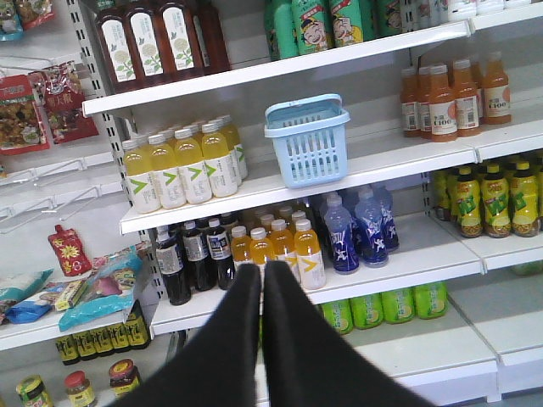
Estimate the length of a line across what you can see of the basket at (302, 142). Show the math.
Real span ≈ 16.1 cm
Endpoints: (274, 148), (344, 134)
Span in pixels = sqrt((344 - 274)^2 + (148 - 134)^2) = 71 px
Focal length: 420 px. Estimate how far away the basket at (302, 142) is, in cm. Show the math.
Depth = focal length * real span / span in pixels = 420 * 16.1 / 71 = 95.2 cm
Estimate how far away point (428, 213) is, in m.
1.399
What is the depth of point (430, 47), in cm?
127.0
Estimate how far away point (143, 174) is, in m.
1.020
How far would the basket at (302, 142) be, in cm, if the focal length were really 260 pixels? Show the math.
Depth = focal length * real span / span in pixels = 260 * 16.1 / 71 = 59.0 cm
